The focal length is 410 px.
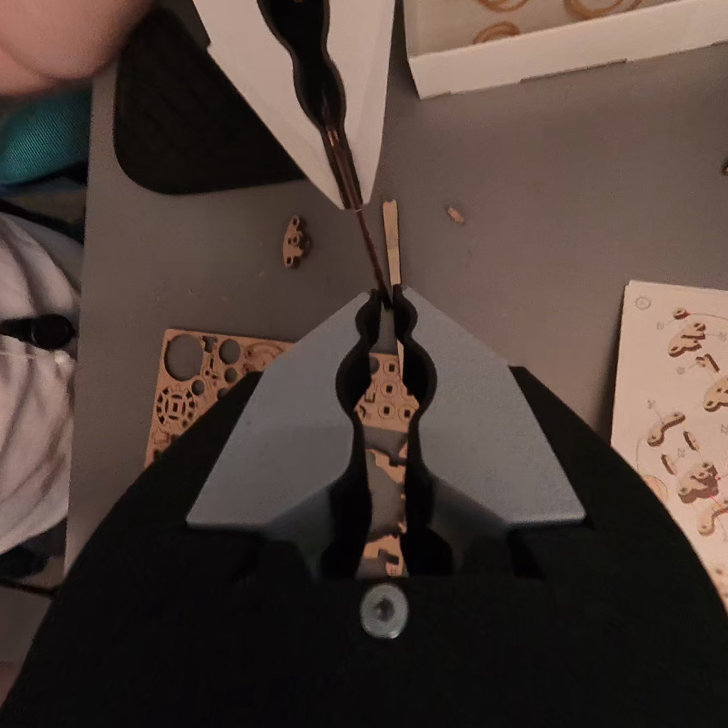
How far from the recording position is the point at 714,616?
53mm

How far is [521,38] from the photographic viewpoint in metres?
0.175

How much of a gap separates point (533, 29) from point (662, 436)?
22.4 cm

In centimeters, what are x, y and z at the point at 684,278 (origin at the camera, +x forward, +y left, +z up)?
(18.5, -15.7, 4.3)

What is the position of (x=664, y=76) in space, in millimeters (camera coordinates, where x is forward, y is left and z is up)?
(184, -154, 148)

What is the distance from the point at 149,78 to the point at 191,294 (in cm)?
14.9

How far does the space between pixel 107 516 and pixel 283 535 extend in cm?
2.9

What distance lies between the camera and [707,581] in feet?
0.186

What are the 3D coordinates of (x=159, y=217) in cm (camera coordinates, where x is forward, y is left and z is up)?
(29.0, 14.3, 10.7)

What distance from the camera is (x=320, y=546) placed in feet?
0.253

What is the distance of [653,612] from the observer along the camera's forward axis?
5.4 centimetres

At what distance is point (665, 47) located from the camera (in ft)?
0.583

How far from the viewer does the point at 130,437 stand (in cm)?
29.9

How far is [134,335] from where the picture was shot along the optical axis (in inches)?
11.72

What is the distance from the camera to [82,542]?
31.2 centimetres
